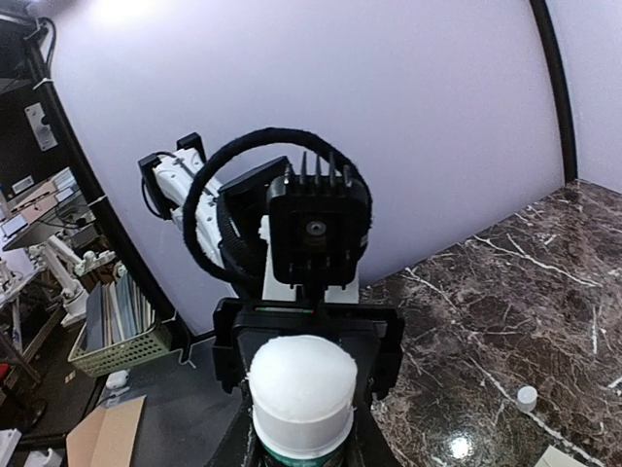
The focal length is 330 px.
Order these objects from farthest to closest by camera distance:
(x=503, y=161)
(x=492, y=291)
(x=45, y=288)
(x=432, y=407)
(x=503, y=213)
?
(x=45, y=288) → (x=503, y=213) → (x=503, y=161) → (x=492, y=291) → (x=432, y=407)

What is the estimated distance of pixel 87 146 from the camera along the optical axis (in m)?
0.511

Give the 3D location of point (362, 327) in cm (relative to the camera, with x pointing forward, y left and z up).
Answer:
(15.7, -3.0, -4.5)

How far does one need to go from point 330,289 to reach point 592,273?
49.2 cm

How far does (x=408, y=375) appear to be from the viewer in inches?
16.14

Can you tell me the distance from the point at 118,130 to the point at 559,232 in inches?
32.94

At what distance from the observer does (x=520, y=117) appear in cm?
60.6

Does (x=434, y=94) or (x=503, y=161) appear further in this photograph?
(x=503, y=161)

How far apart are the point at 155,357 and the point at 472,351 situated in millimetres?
631

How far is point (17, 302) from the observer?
245.9cm

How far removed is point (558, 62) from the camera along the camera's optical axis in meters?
0.539

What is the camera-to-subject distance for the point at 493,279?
1.612ft

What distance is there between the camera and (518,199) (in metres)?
0.673

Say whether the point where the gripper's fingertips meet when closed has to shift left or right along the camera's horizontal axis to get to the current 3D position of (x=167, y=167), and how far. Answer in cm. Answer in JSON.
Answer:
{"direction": "left", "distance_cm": 17.3}

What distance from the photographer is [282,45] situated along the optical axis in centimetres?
50.2

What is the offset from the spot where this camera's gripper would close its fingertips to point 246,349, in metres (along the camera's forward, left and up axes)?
(0.048, 0.025, 0.000)

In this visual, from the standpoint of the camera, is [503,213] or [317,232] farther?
[503,213]

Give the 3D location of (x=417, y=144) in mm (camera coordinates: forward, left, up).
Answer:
(597, -220, 172)

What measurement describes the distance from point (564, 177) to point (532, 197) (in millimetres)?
137

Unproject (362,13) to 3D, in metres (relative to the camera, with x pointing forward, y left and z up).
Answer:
(0.497, -0.108, 0.393)

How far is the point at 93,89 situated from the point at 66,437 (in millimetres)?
641

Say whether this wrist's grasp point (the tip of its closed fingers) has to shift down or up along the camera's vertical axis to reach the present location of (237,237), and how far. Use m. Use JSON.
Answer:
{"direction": "up", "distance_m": 0.050}

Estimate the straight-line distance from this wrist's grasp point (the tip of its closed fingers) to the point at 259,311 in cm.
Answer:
7.6

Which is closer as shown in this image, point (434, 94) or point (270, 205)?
point (270, 205)

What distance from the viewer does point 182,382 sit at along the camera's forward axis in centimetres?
56.4

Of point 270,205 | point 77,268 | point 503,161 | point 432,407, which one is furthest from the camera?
point 77,268

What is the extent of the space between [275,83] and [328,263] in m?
0.475
